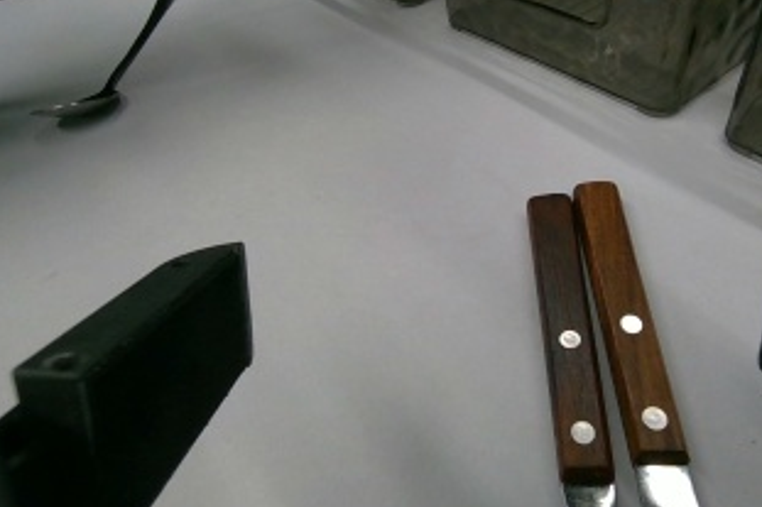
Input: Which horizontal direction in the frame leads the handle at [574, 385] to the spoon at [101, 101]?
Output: Left
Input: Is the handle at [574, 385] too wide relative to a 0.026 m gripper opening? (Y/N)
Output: N
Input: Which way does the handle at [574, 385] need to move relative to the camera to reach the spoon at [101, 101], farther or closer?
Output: Farther
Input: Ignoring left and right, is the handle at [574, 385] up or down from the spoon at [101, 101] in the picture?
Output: Down
